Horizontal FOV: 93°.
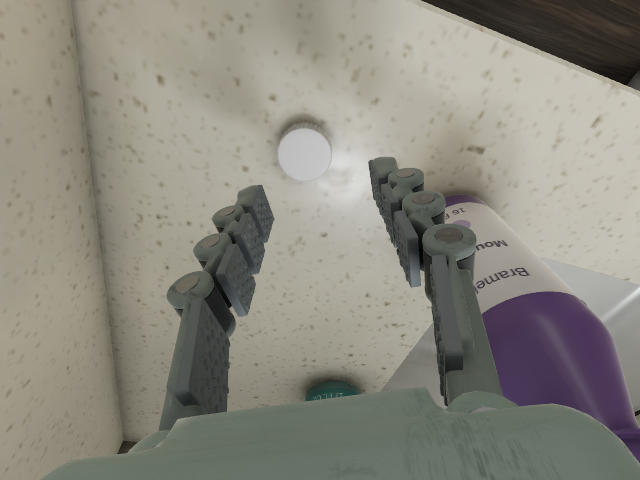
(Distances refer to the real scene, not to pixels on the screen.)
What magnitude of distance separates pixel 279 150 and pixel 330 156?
0.035 m

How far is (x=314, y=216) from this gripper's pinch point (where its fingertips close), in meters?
0.107

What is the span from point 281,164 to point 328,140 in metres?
0.037

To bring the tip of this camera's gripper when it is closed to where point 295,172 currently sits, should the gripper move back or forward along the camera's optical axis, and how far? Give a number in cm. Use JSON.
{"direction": "forward", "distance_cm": 6.8}

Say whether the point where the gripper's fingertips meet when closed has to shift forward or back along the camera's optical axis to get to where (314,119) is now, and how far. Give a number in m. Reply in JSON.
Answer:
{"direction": "forward", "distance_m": 0.064}

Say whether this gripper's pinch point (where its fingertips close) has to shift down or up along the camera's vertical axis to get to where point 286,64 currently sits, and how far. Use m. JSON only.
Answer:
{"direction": "up", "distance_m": 0.095}

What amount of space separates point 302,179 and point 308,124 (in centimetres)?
3.8

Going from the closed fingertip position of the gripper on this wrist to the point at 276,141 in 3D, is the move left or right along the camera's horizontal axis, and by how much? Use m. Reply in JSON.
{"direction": "left", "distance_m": 0.031}

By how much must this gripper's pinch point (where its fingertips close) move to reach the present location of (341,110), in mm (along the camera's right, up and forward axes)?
(15, 73, 60)

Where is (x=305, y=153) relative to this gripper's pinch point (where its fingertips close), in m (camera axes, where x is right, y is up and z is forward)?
(-0.009, 0.044, 0.061)

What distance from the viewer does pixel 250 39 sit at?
18.6cm

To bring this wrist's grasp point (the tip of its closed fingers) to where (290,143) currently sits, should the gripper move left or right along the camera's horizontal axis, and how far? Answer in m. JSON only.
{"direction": "left", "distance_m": 0.019}

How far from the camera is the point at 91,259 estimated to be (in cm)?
26.2

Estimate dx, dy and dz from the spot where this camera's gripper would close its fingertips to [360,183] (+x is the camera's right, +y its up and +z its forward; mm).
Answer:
(32, 28, 91)

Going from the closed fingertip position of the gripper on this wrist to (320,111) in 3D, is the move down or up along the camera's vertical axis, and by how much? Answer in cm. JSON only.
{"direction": "up", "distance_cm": 7.2}

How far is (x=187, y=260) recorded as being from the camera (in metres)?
0.281

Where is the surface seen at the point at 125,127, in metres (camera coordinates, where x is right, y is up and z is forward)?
(-0.137, 0.079, 0.214)

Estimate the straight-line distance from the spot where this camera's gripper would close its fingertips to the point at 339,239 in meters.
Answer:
0.123

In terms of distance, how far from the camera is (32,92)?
0.538 ft

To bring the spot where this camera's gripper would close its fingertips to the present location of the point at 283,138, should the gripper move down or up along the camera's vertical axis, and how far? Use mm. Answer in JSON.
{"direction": "up", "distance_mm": 52}
